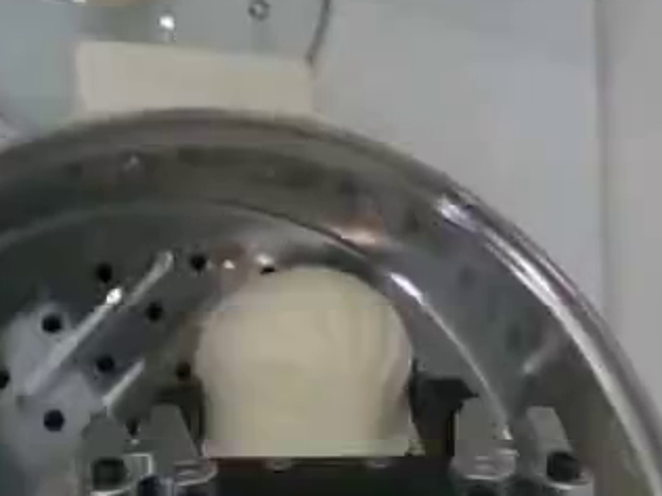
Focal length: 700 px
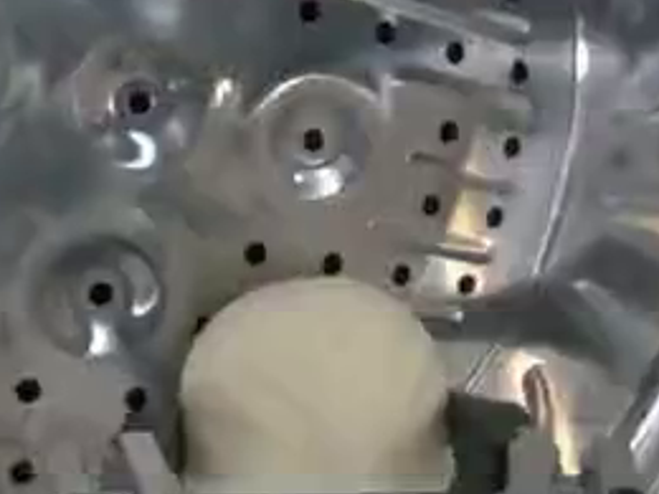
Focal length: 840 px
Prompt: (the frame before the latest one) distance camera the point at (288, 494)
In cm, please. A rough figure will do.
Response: 13cm.

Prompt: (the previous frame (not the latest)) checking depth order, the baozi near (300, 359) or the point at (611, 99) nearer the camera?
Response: The baozi near (300, 359).

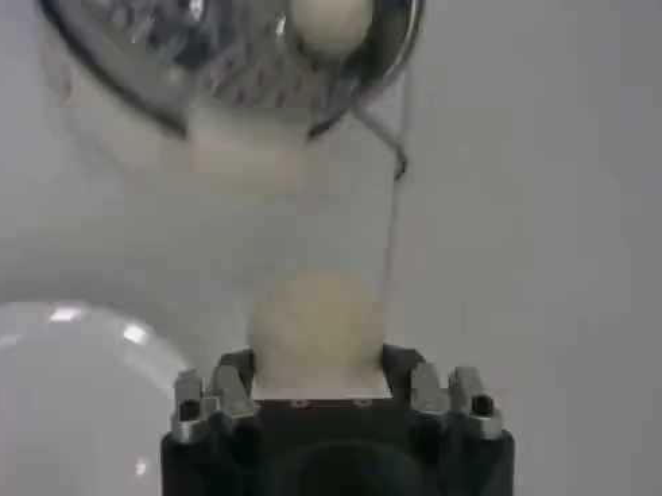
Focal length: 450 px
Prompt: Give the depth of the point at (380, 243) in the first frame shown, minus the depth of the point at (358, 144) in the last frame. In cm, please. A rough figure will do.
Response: -35cm.

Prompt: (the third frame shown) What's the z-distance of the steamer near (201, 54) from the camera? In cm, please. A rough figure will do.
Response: 35cm.

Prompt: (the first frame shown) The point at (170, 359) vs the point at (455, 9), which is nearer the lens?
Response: The point at (170, 359).

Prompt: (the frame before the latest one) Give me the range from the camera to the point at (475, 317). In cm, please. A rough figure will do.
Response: 26cm.

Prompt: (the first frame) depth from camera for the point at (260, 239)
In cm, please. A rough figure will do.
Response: 25cm.

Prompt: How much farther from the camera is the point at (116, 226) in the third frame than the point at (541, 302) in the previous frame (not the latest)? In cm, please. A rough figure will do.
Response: 17cm.

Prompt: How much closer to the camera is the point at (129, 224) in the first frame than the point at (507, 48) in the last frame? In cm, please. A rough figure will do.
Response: 50cm.

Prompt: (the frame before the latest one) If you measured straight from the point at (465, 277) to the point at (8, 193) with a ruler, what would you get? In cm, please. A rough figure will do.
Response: 13cm.

